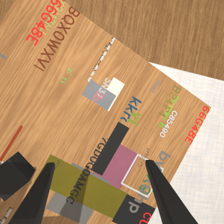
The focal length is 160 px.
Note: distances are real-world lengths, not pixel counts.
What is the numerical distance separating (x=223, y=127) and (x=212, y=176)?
9.6 cm

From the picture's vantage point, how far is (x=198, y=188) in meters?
0.311

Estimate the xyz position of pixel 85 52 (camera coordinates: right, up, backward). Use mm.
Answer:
(-43, 95, -246)

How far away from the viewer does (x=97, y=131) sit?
0.842ft

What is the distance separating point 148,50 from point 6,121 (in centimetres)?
115.6

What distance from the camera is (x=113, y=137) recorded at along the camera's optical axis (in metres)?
0.264

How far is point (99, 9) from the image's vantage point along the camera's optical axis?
3.558 feet

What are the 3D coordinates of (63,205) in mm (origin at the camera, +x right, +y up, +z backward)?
(-78, -150, -249)

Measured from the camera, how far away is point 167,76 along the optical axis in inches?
11.17

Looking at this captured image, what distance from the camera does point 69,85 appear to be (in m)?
0.242

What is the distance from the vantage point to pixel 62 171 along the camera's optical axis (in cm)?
24.6

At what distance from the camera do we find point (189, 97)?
297 mm

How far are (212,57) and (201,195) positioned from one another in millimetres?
1344

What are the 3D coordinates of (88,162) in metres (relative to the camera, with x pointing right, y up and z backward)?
(-0.039, -0.083, -0.256)

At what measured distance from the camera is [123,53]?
10.30 inches
